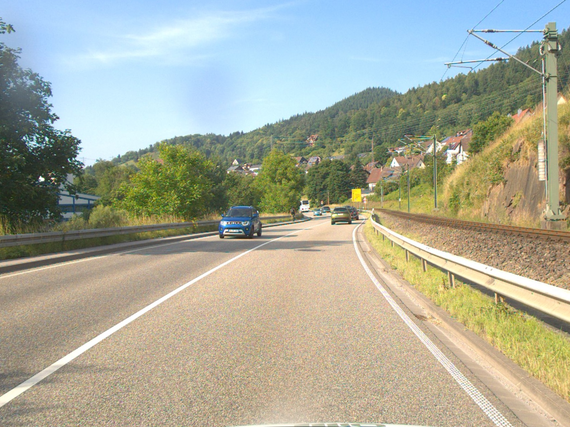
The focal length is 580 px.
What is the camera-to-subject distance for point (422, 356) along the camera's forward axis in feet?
19.2

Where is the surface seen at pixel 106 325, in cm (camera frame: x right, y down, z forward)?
(-220, 132, 721)

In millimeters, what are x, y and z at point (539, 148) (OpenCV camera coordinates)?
(10252, -2488, 22789)

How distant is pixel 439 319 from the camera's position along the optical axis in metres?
8.02

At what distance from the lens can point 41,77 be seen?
749 inches

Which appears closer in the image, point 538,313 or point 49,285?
point 538,313

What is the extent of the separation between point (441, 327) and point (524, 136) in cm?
2414

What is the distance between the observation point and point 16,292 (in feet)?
31.7

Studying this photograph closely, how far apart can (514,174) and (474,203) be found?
830 centimetres

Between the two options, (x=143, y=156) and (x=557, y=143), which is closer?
(x=557, y=143)

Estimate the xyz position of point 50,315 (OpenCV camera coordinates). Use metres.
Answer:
(-3.09, 1.28, 7.74)

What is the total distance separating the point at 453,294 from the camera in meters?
8.96

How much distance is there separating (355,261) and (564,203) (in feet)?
41.1

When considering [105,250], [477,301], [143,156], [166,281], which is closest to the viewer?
[477,301]

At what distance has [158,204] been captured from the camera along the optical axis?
116ft

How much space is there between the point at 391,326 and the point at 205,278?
535cm

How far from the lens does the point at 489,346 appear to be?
606 cm

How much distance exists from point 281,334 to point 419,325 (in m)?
1.86

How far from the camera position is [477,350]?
630cm

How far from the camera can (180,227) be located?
107 ft

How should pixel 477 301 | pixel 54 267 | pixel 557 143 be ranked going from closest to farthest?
pixel 477 301 → pixel 54 267 → pixel 557 143

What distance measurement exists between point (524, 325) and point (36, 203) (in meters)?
17.6

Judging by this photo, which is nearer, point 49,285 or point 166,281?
point 49,285
